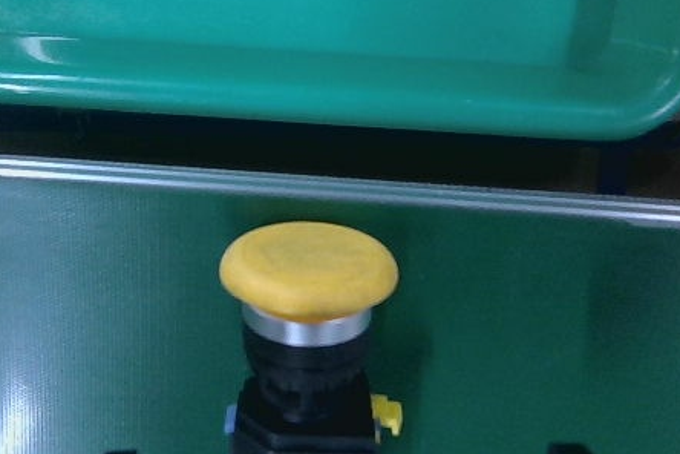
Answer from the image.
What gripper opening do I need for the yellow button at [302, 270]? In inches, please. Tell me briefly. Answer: The true width of the yellow button at [302, 270] is 1.6 in.
